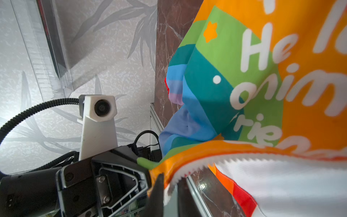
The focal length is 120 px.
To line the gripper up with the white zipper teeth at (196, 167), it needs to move 2 cm right.
